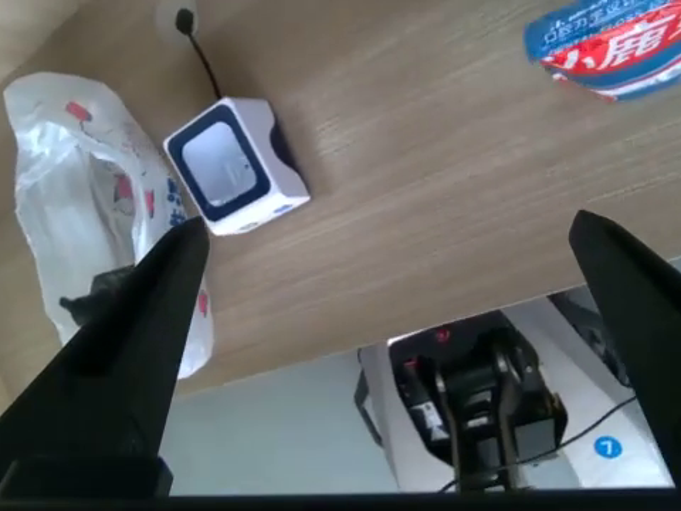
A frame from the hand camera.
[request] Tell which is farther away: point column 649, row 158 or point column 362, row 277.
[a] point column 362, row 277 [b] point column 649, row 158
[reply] [a] point column 362, row 277
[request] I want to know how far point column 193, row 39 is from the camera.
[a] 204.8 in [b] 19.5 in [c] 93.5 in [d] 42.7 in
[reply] [b] 19.5 in
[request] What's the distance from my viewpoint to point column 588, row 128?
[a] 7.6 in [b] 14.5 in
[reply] [b] 14.5 in
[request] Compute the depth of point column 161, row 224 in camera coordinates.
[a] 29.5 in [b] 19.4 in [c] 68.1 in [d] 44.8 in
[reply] [b] 19.4 in
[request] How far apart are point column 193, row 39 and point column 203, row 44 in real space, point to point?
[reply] 0.6 in
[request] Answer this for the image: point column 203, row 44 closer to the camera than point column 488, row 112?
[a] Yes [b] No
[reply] [b] No
